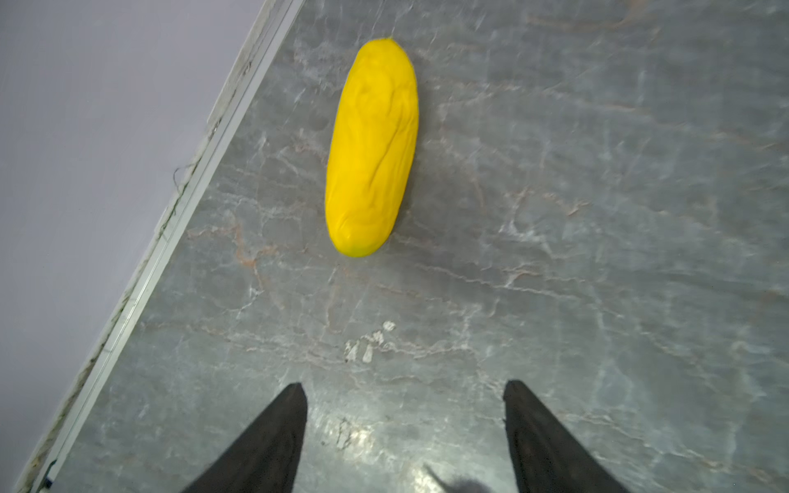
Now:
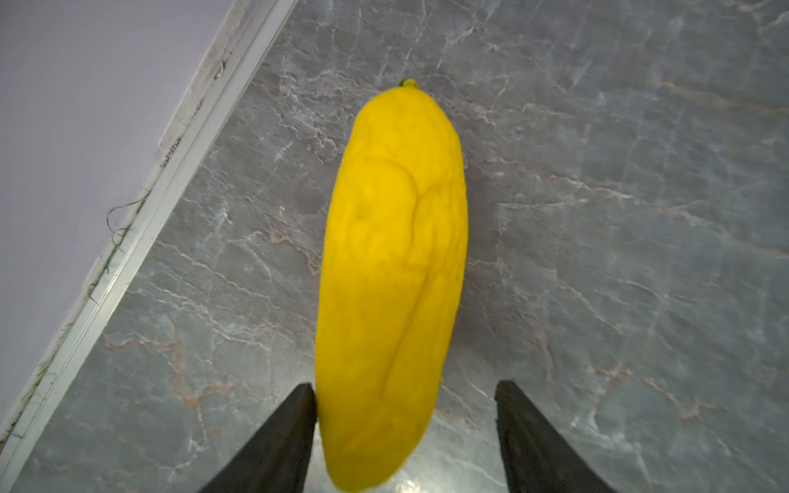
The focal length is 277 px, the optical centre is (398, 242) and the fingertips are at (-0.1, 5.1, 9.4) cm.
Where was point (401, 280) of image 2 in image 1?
[385, 123]
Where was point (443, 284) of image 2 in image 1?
[405, 137]
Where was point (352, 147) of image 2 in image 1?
[359, 61]
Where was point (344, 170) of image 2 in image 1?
[354, 72]
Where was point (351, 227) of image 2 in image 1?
[358, 97]
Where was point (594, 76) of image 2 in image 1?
[488, 22]
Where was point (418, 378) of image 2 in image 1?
[391, 183]
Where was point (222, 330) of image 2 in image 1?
[267, 212]
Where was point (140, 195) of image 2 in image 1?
[195, 160]
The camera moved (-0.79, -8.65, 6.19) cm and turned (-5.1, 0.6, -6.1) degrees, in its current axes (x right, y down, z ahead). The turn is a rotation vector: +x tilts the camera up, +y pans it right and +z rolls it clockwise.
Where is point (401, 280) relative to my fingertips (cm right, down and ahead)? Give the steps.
In image 1: (385, 123)
Lens distortion: small, but non-square pixels can throw off triangulation
Estimated depth ≈ 8.0 cm
Right of the camera = (x - centre x) * depth / focal length = (401 - 398) * 8.0 / 277 = 0.1 cm
Down from the camera = (y - centre y) * depth / focal length = (280 - 242) * 8.0 / 277 = 1.1 cm
From the fingertips = (right, down, depth) - fingertips = (0.1, 1.1, 8.0) - (-0.1, 5.1, 9.4) = (0.2, -4.0, -1.4) cm
Would closing now pinch that exact spot? no
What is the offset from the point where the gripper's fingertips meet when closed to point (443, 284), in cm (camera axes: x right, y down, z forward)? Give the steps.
In image 1: (405, 137)
Lens distortion: small, but non-square pixels can throw off triangulation
Estimated depth ≈ 8.6 cm
Right of the camera = (x - centre x) * depth / focal length = (443 - 398) * 8.6 / 277 = 1.4 cm
Down from the camera = (y - centre y) * depth / focal length = (284 - 242) * 8.6 / 277 = 1.3 cm
From the fingertips = (right, down, depth) - fingertips = (1.4, 1.3, 8.6) - (-0.1, 5.1, 9.4) = (1.5, -3.8, -0.8) cm
Would closing now pinch that exact spot? no
